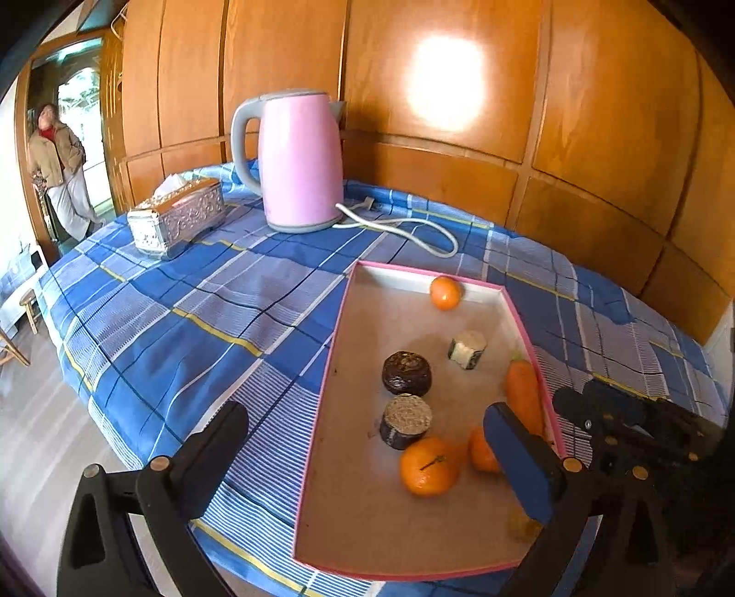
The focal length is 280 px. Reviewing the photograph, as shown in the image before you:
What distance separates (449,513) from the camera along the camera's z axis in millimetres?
156

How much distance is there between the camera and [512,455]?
0.264 feet

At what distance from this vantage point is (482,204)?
0.507 meters

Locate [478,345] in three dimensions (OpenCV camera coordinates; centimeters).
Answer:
(10.7, 2.4, 25.0)

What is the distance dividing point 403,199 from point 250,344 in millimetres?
441

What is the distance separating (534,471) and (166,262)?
1.696ft

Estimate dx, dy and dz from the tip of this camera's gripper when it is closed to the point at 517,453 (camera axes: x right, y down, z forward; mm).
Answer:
(52, 10, -53)

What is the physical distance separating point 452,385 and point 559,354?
0.170 metres

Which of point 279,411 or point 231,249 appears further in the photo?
point 231,249

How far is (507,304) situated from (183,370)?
1.169 feet

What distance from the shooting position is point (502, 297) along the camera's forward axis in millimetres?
320

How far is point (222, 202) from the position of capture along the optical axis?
0.479 metres

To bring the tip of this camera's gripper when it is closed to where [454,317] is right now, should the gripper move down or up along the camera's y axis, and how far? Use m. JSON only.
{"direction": "up", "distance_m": 0.037}

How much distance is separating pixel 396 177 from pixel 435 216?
116mm

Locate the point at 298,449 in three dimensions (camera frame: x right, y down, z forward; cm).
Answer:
(-5.0, 9.8, 19.3)

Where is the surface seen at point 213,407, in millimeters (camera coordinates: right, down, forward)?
(-124, 72, 199)

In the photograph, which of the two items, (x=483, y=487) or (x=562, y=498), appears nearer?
(x=562, y=498)

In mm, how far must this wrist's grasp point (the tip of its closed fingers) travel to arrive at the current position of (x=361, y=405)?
97

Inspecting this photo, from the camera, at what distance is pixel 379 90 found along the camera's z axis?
43.2 centimetres

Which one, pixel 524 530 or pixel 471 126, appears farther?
pixel 471 126

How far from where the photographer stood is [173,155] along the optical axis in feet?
2.329

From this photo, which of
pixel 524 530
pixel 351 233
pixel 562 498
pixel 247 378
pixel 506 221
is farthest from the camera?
pixel 506 221

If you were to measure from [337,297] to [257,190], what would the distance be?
0.962 feet

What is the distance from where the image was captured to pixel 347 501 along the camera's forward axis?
161 millimetres

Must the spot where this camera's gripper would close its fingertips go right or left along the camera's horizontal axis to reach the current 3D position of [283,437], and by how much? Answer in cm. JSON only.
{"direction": "left", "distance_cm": 6.3}

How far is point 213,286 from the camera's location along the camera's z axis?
0.336 metres

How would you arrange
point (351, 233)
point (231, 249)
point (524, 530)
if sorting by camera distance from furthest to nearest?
point (351, 233)
point (231, 249)
point (524, 530)
